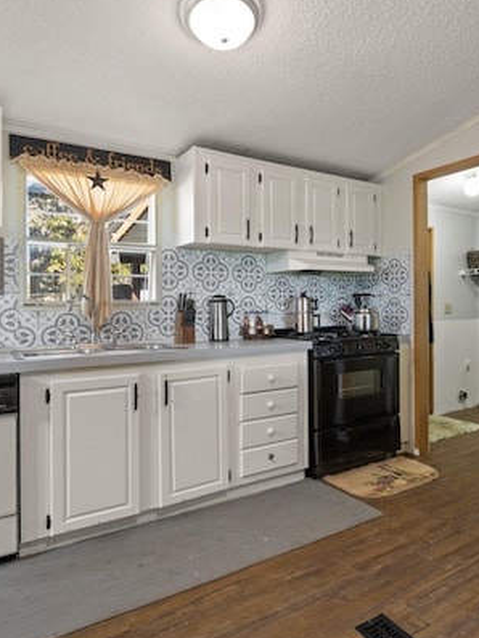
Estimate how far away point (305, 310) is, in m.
3.574
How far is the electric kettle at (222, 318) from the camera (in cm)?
327.3
